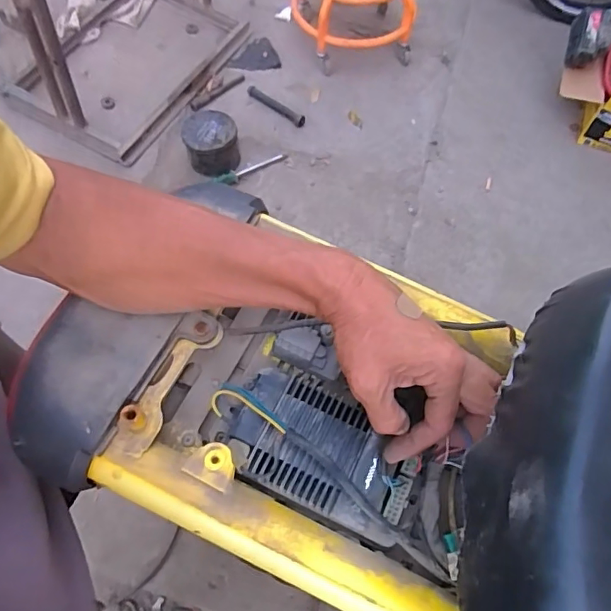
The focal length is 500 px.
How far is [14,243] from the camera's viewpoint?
0.351m

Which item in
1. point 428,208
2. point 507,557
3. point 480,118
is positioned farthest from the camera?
point 480,118

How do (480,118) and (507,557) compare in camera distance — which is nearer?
(507,557)

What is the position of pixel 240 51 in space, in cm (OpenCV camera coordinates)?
(-16.7, -66.1, 136.5)

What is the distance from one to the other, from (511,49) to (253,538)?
1.575 metres

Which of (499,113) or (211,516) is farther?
(499,113)

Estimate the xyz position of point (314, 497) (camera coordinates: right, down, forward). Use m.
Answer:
(0.007, 0.144, 0.368)

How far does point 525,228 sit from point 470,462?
99.2 centimetres

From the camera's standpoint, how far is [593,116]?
3.950 ft

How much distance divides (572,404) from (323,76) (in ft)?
4.194

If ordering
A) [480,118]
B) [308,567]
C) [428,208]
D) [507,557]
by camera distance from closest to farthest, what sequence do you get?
[507,557], [308,567], [428,208], [480,118]

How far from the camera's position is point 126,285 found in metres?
0.365

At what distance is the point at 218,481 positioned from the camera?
13.99 inches

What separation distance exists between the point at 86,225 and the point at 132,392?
12.3 centimetres

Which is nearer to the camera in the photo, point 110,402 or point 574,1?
point 110,402

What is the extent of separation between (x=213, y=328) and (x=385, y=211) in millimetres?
834

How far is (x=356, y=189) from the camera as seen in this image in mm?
1195

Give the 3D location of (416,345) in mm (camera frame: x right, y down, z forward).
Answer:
(73, 27, 325)

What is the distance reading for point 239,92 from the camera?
1299 mm

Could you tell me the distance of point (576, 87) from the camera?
1.163 m

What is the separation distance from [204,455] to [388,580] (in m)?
0.157

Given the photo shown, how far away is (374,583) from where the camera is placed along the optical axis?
0.332m

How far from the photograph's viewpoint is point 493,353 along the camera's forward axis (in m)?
0.418
